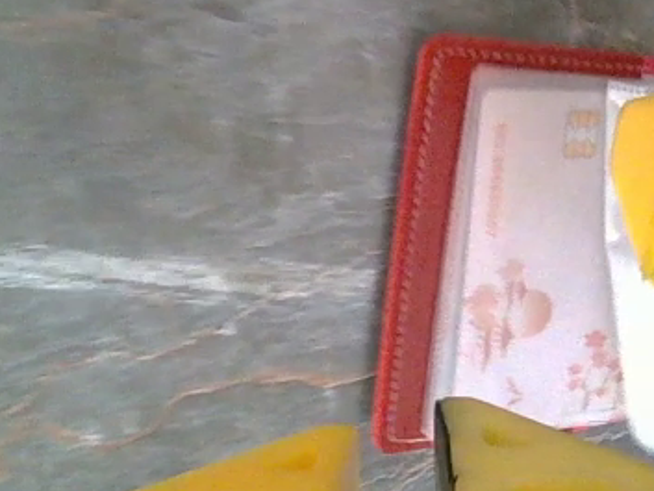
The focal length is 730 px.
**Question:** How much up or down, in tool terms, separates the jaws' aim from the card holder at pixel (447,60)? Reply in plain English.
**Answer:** To bring the jaws onto the card holder at pixel (447,60) vertically in the wrist view, the gripper should travel 2.3 cm up.

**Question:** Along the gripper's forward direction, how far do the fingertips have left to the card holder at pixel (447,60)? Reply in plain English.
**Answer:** The forward distance from the fingertips along the gripper's pointing direction to the card holder at pixel (447,60) is 8.8 cm.

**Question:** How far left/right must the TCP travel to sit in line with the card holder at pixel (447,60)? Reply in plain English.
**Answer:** Centering the tool tip on the card holder at pixel (447,60) calls for a sideways translation of 1.1 cm to the right.

